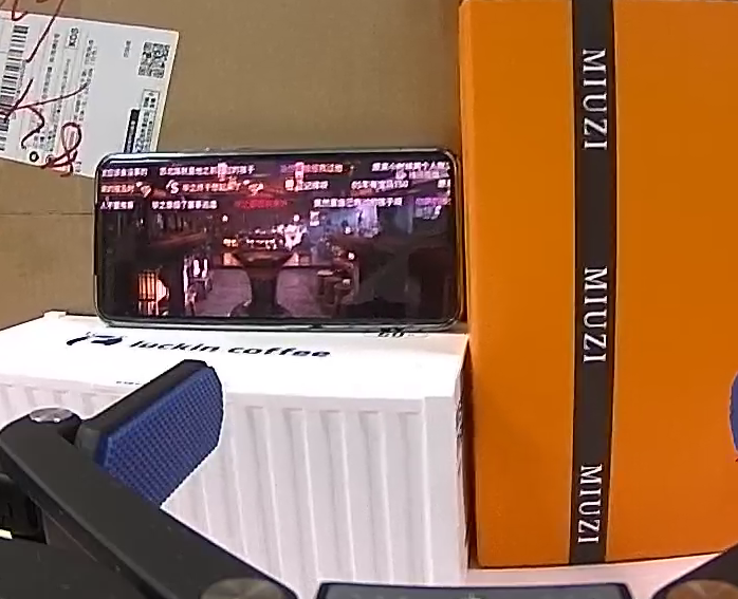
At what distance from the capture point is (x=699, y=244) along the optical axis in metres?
0.275

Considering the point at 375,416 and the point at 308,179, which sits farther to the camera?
the point at 308,179

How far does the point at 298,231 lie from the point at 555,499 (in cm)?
15.4

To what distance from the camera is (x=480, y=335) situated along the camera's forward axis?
0.294 meters

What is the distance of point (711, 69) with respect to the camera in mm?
261

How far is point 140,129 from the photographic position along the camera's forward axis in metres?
0.369

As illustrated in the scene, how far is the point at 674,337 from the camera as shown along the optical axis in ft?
0.932

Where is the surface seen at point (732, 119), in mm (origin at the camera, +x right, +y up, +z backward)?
(133, 64, -264)

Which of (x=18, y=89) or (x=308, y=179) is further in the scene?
(x=18, y=89)

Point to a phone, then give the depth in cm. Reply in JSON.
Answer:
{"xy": [276, 236], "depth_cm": 34.1}

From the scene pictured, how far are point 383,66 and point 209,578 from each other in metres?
0.302

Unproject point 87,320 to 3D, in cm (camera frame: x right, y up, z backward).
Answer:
(-13.6, -1.3, -36.7)

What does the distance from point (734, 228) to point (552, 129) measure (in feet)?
0.259

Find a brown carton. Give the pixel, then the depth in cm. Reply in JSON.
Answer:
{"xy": [133, 147], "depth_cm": 37.1}

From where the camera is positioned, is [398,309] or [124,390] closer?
[124,390]

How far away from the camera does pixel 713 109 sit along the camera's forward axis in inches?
10.38

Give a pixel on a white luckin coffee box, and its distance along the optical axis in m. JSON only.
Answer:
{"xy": [259, 410], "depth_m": 0.260}

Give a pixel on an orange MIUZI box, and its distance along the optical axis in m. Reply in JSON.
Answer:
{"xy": [703, 167], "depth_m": 0.269}

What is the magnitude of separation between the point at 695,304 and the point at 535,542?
116 millimetres

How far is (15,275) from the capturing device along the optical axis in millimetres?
393

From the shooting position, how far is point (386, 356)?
0.975ft
